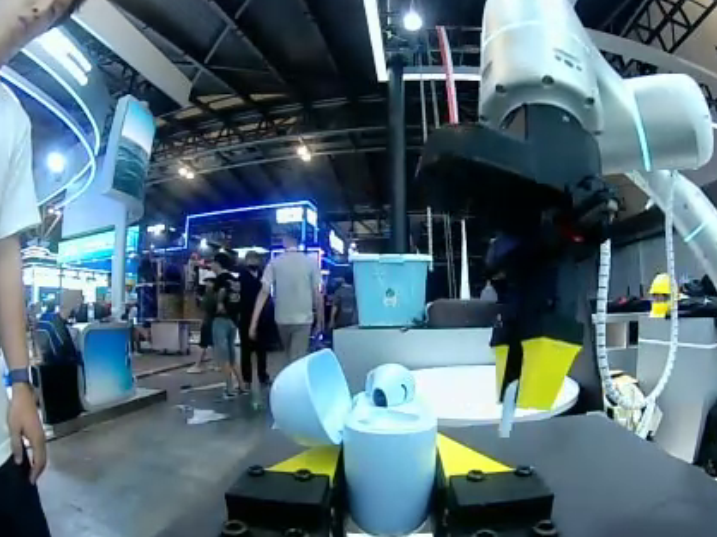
How far does the open pale-blue plastic earbud case at column 390, row 467 lie from the point of view of this shot? (in meters) Answer in JSON. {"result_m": 0.08}
What's the z-distance of the spot at pixel column 120, row 172 from the camera? (in meters) Answer in JSON. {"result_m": 2.65}
By how much does the camera's distance to the spot at pixel column 90, row 421 exceed its distance to the spot at pixel column 395, row 338? (in meters) Answer in JSON. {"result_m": 0.60}
How far away does the spot at pixel column 318, row 189 sit from the point where this was shot? (in meters) Answer in JSON. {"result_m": 6.19}
How much distance separates the camera from the spot at pixel column 206, row 191? (in meters) Answer in JSON. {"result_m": 6.06}
Estimate the distance between the camera and the spot at pixel column 155, row 313. (in meters) Answer in JSON. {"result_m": 5.21}
How far off is the spot at pixel column 652, row 270 from whoever took this picture? (in meters) Answer in JSON. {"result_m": 4.50}
